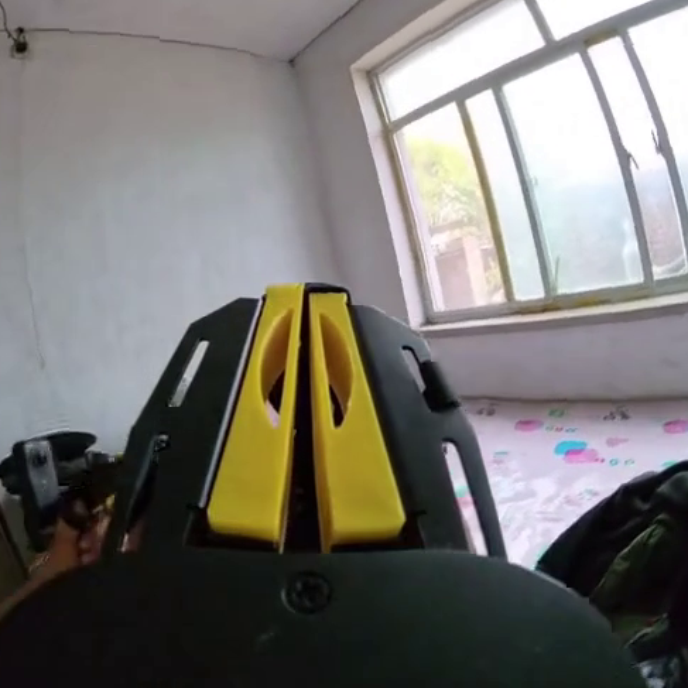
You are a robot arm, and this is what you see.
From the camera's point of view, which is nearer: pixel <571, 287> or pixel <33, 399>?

pixel <33, 399>

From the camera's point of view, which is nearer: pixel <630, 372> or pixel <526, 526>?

pixel <526, 526>

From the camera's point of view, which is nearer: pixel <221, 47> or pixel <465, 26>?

pixel <465, 26>

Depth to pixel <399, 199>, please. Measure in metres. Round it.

2.4 m

